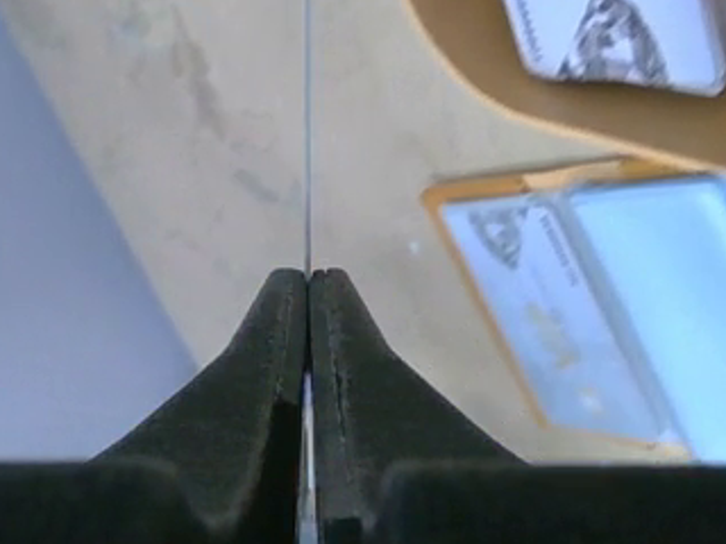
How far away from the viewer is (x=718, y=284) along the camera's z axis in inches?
10.19

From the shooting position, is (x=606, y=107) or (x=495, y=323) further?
(x=495, y=323)

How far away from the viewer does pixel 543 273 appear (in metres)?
0.321

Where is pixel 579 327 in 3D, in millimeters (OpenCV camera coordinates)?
(69, 17, 321)

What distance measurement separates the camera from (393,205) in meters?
0.394

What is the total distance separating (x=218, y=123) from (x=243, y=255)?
0.099 meters

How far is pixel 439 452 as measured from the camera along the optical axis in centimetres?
8.3

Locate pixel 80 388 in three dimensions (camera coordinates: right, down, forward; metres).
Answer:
(-0.229, 0.094, 0.798)

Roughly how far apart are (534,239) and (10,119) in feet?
1.857

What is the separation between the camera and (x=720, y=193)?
0.240 meters

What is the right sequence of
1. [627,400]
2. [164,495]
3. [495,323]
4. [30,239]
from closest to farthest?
[164,495] → [627,400] → [495,323] → [30,239]

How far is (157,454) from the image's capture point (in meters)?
0.082

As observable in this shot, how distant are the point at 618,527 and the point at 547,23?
200 mm

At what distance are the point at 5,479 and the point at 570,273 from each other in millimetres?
285

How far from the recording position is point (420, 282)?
16.13 inches

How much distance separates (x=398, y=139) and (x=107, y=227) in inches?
19.29

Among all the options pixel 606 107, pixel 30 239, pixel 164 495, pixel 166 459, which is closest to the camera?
pixel 164 495

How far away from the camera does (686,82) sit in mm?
200

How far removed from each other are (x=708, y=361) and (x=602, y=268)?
39 millimetres

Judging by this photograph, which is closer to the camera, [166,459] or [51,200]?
[166,459]

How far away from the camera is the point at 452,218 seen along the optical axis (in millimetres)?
345

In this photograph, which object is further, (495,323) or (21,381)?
(21,381)

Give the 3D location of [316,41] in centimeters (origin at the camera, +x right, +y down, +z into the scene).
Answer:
(-1.8, -8.8, 37.0)
